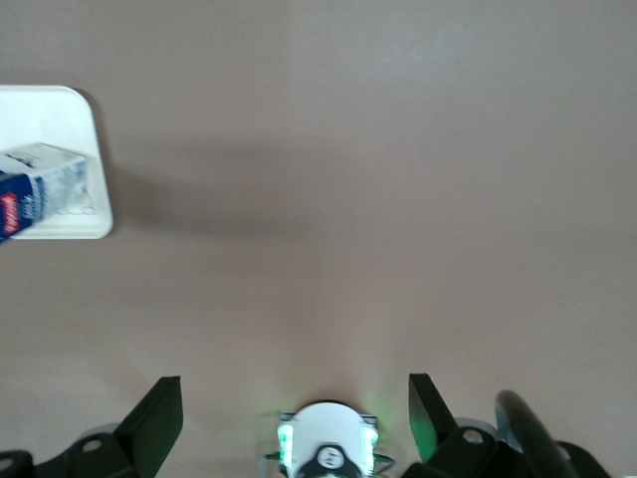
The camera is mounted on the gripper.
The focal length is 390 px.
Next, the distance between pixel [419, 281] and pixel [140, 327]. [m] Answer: About 0.479 m apart.
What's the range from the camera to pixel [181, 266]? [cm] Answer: About 61.8 cm from the camera.
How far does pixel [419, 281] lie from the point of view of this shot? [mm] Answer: About 630 mm.
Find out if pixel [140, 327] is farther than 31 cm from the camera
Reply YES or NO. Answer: YES
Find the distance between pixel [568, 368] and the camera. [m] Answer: It's roughly 0.695 m from the lens.
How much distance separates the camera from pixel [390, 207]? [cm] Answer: That's 58.5 cm.
